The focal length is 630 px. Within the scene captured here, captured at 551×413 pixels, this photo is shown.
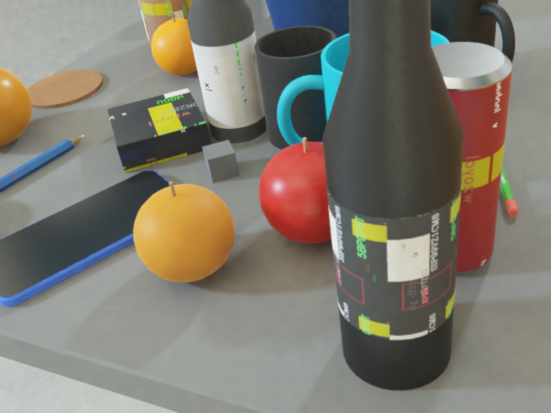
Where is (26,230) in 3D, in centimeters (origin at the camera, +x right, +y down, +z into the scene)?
(-18.9, 1.9, 47.7)

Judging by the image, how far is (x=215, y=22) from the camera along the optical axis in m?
0.495

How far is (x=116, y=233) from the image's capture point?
459mm

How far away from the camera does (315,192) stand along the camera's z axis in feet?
1.289

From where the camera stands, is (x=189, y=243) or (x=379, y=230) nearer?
(x=379, y=230)

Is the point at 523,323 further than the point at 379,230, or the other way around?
the point at 523,323

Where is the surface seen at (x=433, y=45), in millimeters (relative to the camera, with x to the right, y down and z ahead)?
(116, -118, 461)

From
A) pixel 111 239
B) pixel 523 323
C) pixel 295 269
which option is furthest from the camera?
pixel 111 239

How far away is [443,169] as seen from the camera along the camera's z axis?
254 mm

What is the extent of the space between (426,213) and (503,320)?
0.133m

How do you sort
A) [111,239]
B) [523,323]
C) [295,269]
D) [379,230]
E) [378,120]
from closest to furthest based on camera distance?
[378,120]
[379,230]
[523,323]
[295,269]
[111,239]

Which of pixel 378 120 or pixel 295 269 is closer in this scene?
pixel 378 120

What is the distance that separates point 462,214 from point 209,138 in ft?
0.847

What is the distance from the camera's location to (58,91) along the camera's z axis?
0.689m

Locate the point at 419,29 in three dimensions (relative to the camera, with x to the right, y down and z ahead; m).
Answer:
(0.053, -0.065, 0.232)

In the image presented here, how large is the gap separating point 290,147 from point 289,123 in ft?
0.189

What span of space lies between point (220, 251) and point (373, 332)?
4.91 inches

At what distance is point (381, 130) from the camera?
24.5 cm

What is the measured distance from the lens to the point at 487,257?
0.391 meters

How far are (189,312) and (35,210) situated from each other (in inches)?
7.60

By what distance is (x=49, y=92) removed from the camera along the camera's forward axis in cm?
69.0

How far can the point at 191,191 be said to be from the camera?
399 millimetres

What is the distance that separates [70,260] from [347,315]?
21.8cm
